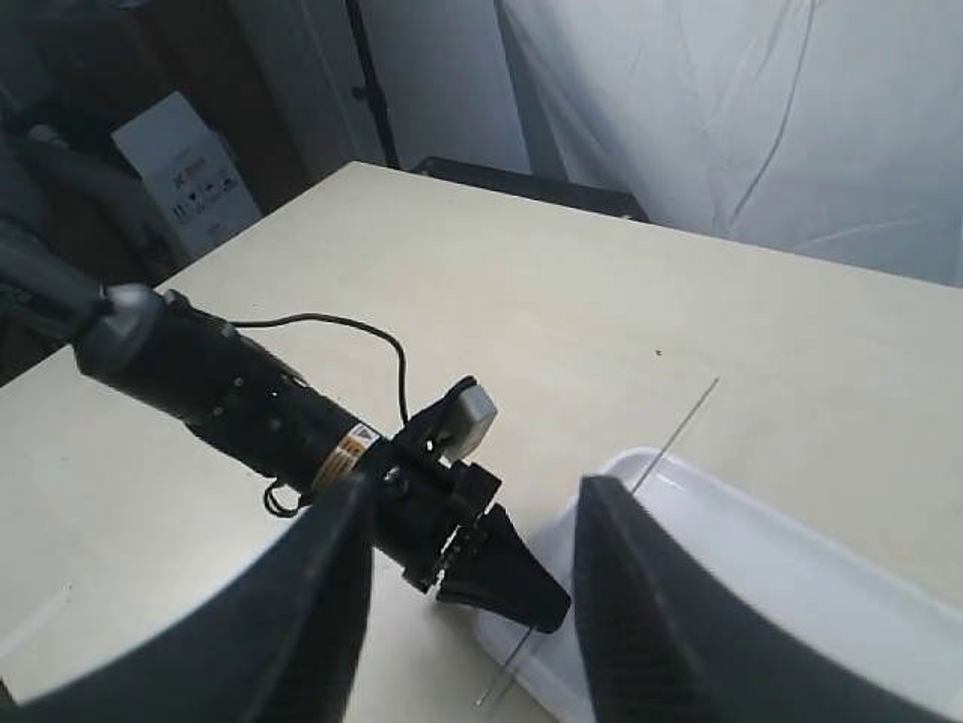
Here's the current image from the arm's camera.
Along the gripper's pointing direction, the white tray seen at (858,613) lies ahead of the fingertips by 9.9 in.
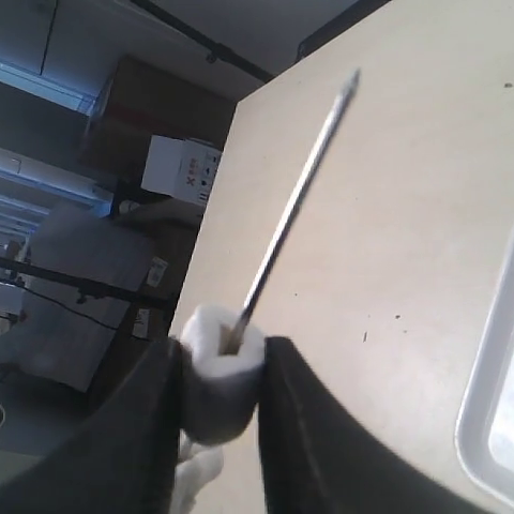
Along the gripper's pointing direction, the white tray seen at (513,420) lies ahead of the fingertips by 6.5 in.
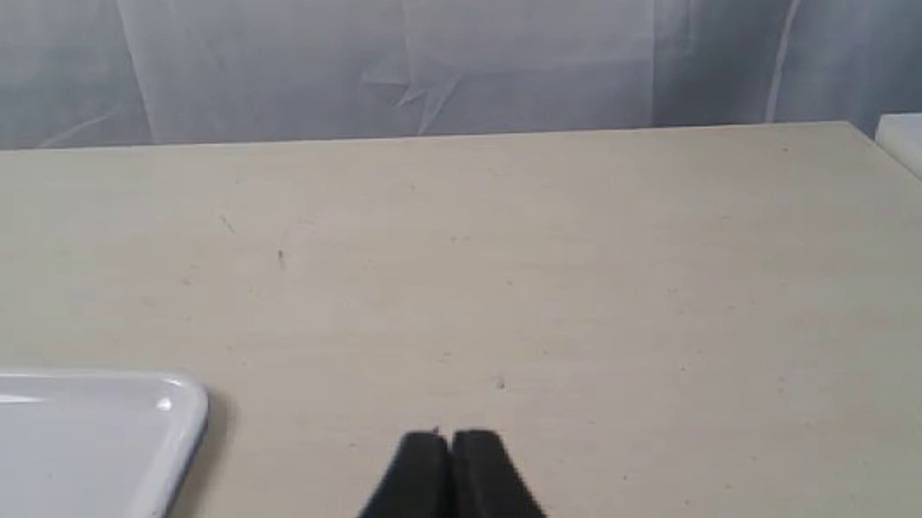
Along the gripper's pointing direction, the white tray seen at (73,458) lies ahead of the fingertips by 8.9 in.
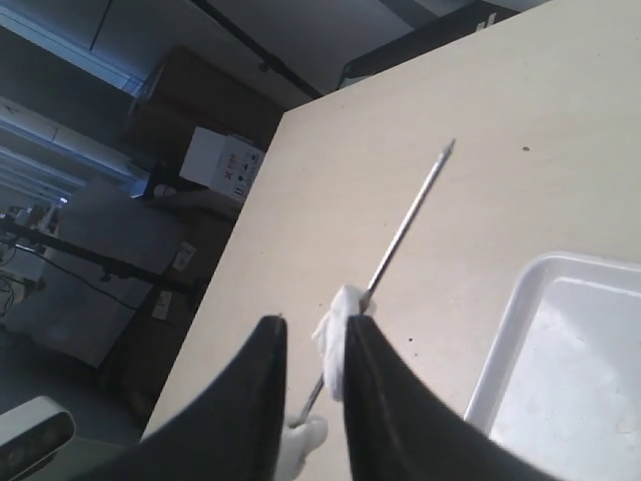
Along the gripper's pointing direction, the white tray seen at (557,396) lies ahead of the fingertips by 6.7 in.
